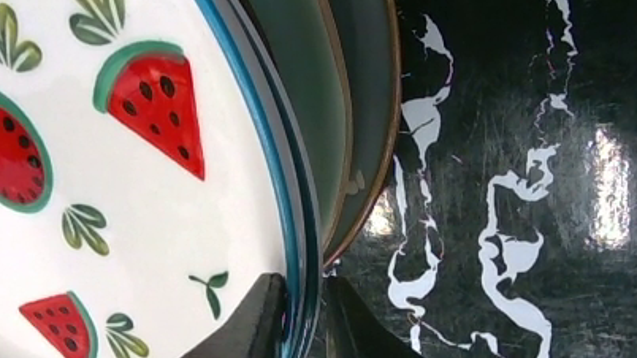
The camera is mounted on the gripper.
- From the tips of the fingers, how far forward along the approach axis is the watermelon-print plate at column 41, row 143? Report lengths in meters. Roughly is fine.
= 0.05
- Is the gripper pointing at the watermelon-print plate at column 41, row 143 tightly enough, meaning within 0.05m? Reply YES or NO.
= NO
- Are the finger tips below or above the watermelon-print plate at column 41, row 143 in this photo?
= below
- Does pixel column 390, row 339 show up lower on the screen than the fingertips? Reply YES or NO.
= YES
